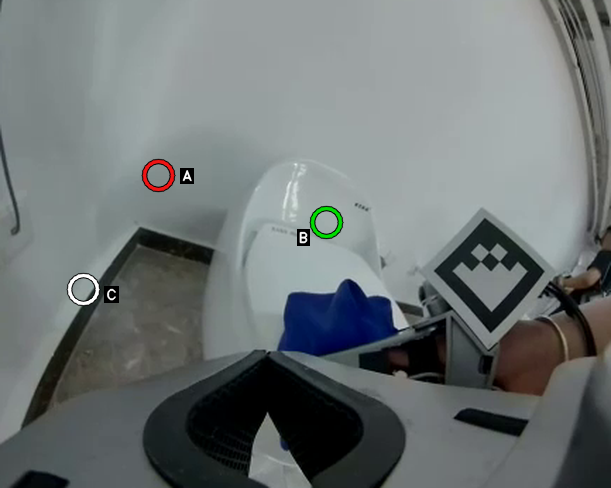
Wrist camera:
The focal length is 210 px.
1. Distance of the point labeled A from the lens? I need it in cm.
66.7 cm
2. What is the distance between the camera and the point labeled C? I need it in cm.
39.2 cm
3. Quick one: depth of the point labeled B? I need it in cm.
58.3 cm
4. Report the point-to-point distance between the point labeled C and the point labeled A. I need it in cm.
49.0 cm
